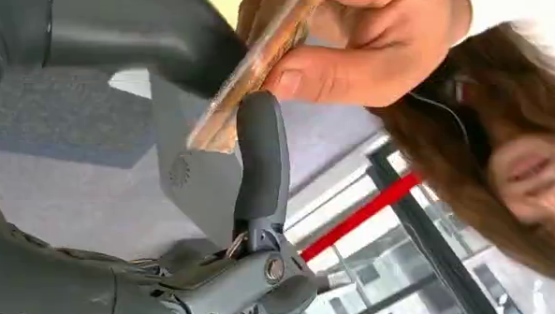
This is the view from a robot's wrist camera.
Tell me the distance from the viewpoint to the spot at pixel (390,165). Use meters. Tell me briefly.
Depth: 3.65 m.

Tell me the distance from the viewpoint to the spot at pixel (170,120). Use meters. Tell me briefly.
Depth: 1.42 m.

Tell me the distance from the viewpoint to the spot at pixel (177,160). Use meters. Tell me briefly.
Depth: 1.35 m.

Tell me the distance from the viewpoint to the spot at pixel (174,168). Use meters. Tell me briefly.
Depth: 1.36 m.

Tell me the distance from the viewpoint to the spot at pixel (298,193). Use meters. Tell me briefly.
Depth: 3.78 m.

